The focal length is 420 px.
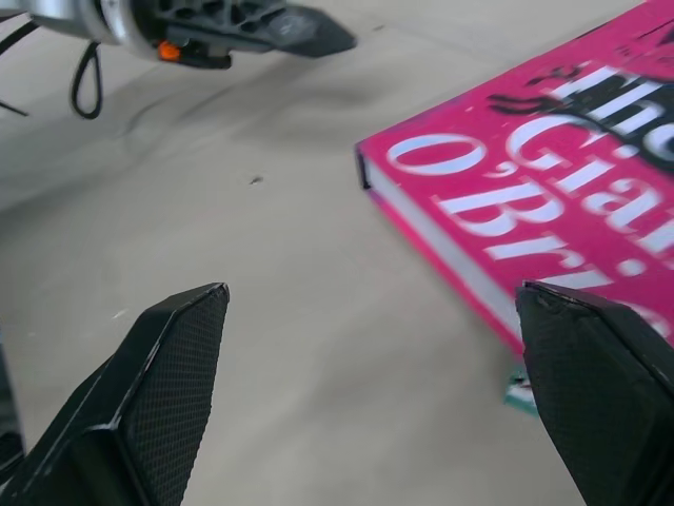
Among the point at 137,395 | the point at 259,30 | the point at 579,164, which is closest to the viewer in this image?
the point at 137,395

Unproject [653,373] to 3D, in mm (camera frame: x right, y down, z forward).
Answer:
(47, 18, 60)

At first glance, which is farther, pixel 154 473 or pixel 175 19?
pixel 175 19

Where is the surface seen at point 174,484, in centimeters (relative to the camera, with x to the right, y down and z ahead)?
(-2.6, 3.9, 6.9)

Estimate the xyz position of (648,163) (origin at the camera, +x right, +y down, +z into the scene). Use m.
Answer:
(0.134, -0.037, 0.174)

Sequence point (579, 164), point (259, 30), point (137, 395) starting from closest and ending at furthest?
point (137, 395), point (579, 164), point (259, 30)

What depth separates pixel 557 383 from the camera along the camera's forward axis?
0.263 ft

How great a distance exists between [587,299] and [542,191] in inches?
4.40

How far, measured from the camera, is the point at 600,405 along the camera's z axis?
67mm

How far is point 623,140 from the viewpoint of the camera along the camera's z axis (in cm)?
18.4

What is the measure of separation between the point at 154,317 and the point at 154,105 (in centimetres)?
34.6

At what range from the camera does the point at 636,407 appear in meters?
0.06

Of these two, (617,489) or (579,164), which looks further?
(579,164)

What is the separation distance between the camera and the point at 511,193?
0.18 metres

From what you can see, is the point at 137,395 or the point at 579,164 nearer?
the point at 137,395

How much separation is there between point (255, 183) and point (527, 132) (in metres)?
0.17

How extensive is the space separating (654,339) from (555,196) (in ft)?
0.40

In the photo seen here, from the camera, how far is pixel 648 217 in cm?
15.9

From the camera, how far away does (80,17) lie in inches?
9.70

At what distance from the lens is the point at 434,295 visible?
199 millimetres

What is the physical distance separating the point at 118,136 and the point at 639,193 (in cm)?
36.2

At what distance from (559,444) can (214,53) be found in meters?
0.27

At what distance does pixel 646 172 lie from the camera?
17.2 cm
